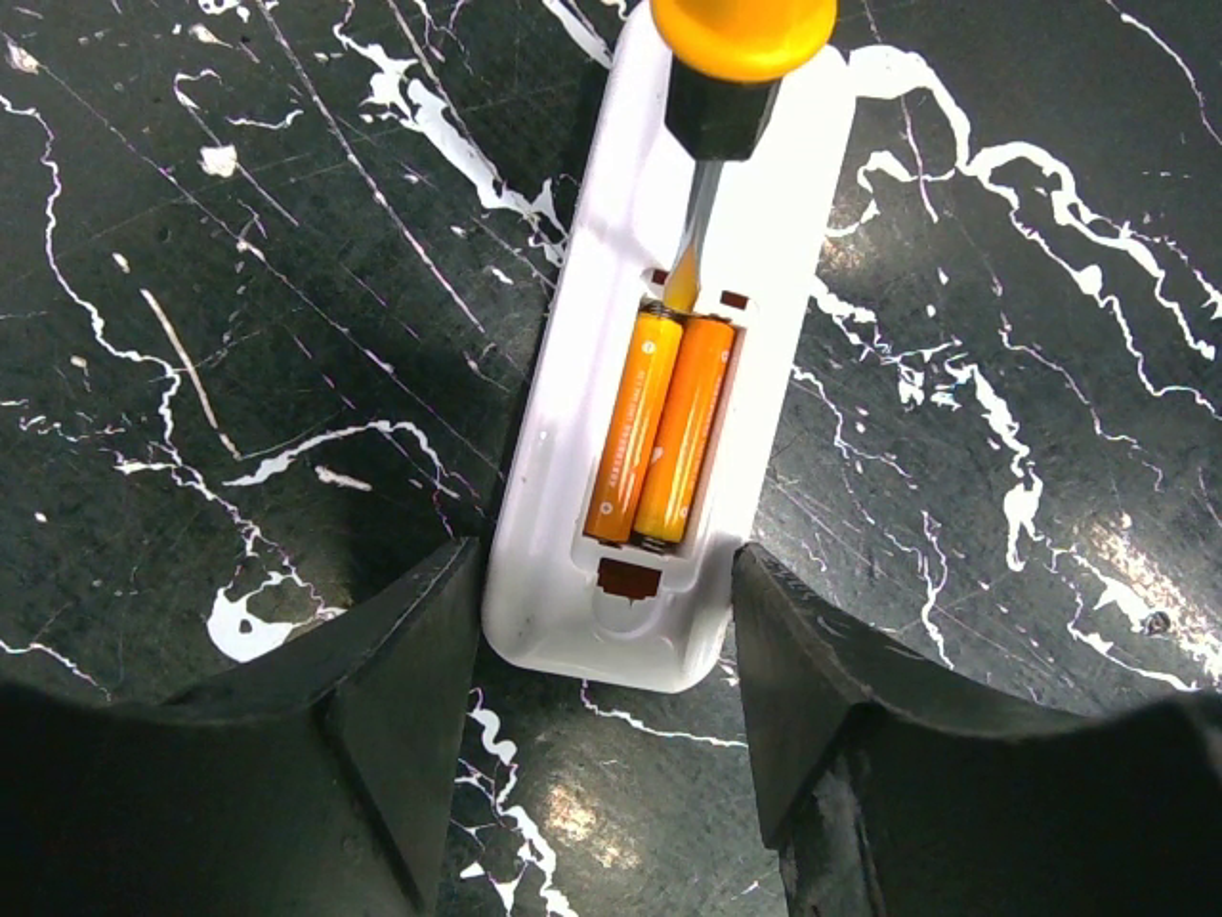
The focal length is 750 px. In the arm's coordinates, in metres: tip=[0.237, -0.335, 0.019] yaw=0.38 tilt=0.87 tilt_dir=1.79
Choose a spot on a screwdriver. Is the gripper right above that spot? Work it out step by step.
Screwdriver: pixel (736, 46)
Going straight down, the gripper lands at: (604, 562)
Offset right in the image ~ 0.000 m
Offset up in the image ~ 0.066 m
Image right, in the arm's axes = (cos(yaw), sin(yaw)) = (cos(0.38), sin(0.38)) = (0.929, 0.371)
Image up, in the arm's axes = (-sin(yaw), cos(yaw)) = (-0.371, 0.929)
Move = offset right * image right + offset up * image up = 0.000 * (0.929, 0.371) + 0.066 * (-0.371, 0.929) = (-0.024, 0.061) m
New position = tip + move = (0.237, -0.335) + (-0.024, 0.061) = (0.213, -0.274) m
Distance to move = sqrt((-0.024)**2 + 0.061**2) = 0.066 m
Lined up (within 0.02 m)? 0.066 >= 0.02, so no
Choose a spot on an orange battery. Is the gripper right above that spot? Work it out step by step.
Orange battery: pixel (655, 335)
Going straight down, the gripper lands at: (604, 562)
Offset right in the image ~ 0.006 m
Offset up in the image ~ 0.043 m
Image right, in the arm's axes = (cos(yaw), sin(yaw)) = (cos(0.38), sin(0.38)) = (0.929, 0.371)
Image up, in the arm's axes = (-sin(yaw), cos(yaw)) = (-0.371, 0.929)
Move = offset right * image right + offset up * image up = 0.006 * (0.929, 0.371) + 0.043 * (-0.371, 0.929) = (-0.010, 0.042) m
New position = tip + move = (0.237, -0.335) + (-0.010, 0.042) = (0.227, -0.293) m
Distance to move = sqrt((-0.010)**2 + 0.042**2) = 0.043 m
Lined up (within 0.02 m)? 0.043 >= 0.02, so no
